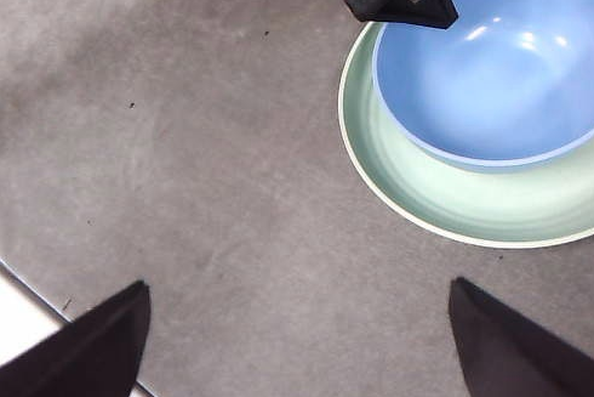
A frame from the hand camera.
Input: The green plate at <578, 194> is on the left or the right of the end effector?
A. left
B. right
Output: B
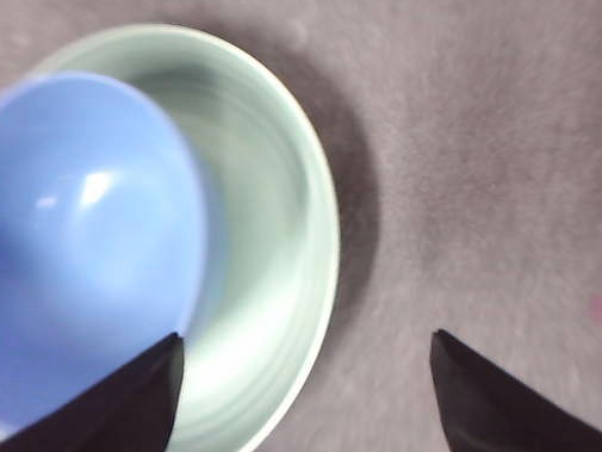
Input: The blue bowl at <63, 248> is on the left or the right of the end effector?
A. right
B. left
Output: B
